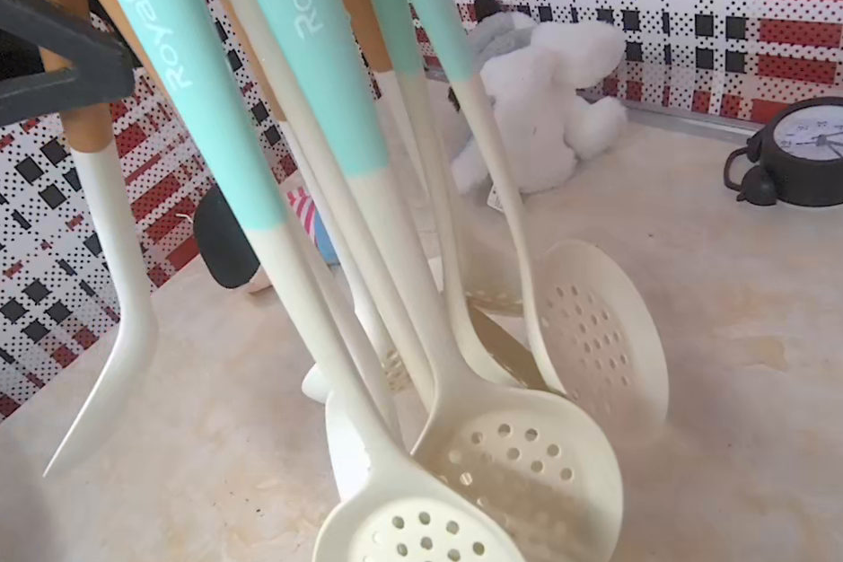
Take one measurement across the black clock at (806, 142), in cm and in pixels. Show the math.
Actual size ≈ 9.1 cm
Edges: (806, 100), (806, 206)
Size in the image = 206 − 100 = 106 px
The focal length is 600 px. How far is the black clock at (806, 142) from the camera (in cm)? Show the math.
Distance from the camera = focal length × actual size / size in the image = 600 × 9.1 / 106 = 51.5 cm
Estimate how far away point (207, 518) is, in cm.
49.9
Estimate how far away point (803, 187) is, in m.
0.489
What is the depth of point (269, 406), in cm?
55.5
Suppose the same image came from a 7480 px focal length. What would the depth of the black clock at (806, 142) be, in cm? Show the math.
Distance from the camera = focal length × actual size / size in the image = 7480 × 9.1 / 106 = 642.2 cm
